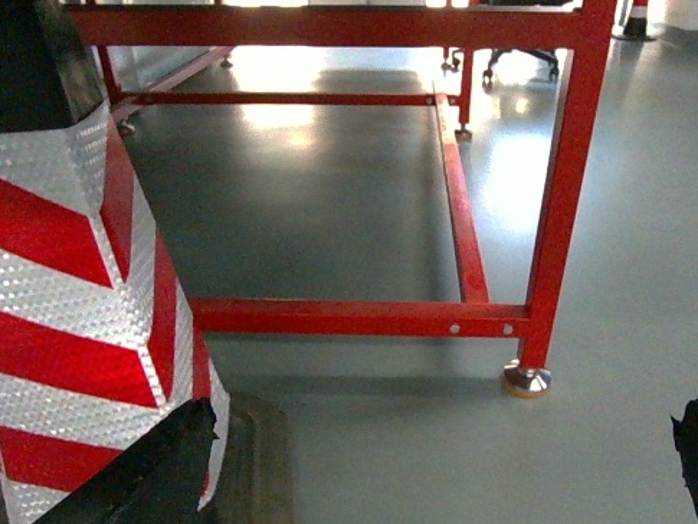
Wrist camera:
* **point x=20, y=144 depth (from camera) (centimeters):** 46
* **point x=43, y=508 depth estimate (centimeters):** 59
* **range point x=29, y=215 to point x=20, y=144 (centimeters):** 6
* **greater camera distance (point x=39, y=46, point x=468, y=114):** point x=468, y=114
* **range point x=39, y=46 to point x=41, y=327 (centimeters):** 23
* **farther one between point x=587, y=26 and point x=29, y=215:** point x=587, y=26
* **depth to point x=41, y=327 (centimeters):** 52
